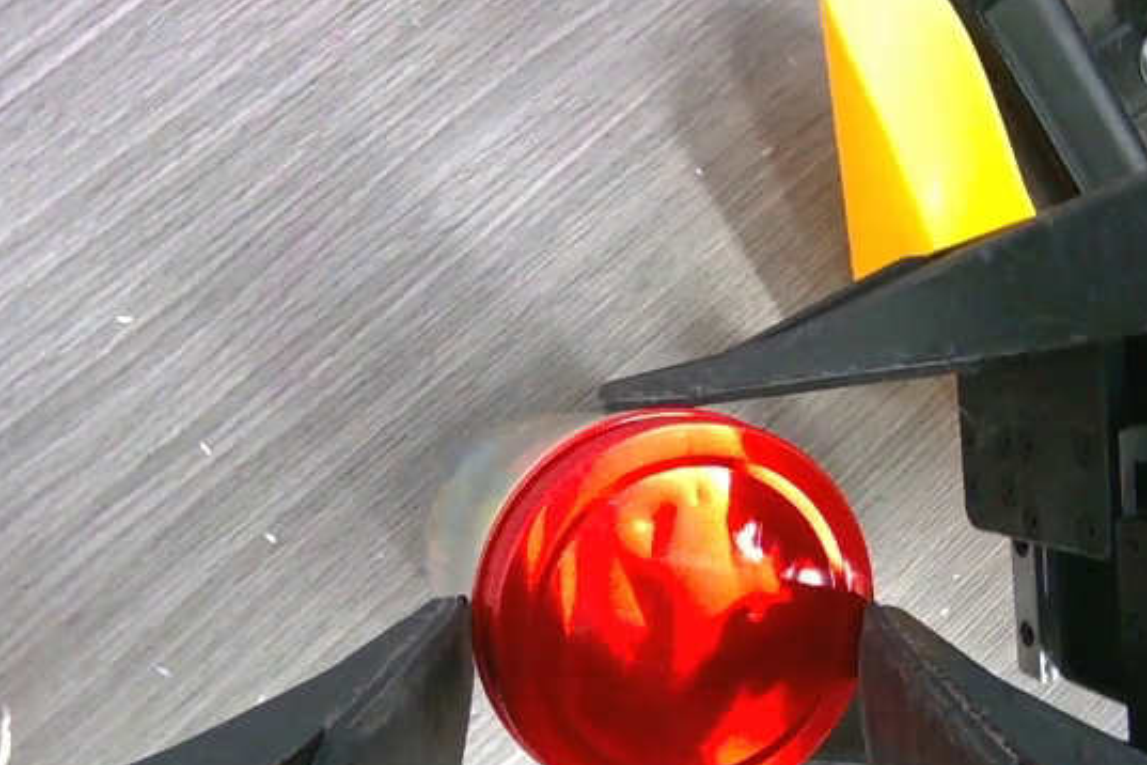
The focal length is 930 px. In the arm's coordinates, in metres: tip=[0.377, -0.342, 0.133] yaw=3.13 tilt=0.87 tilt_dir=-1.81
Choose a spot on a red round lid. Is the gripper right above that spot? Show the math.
Red round lid: at (673, 571)
Spot straight below the gripper: (661, 622)
Offset right in the picture ~ 0.000 m
Offset up in the picture ~ 0.010 m
Picture right, in the arm's axes = (cos(yaw), sin(yaw)) = (cos(3.13), sin(3.13)) = (-1.000, 0.012)
Picture up, in the arm's axes = (-sin(yaw), cos(yaw)) = (-0.012, -1.000)
Move = offset right * picture right + offset up * picture up = 0.000 * (-1.000, 0.012) + 0.010 * (-0.012, -1.000) = (0.000, -0.010) m
Goal = tip + move = (0.377, -0.342) + (0.000, -0.010) = (0.377, -0.352) m
Length of the move = sqrt(0.000**2 + (-0.010)**2) = 0.010 m
Lined up (within 0.02 m)? 0.010 < 0.02, so yes
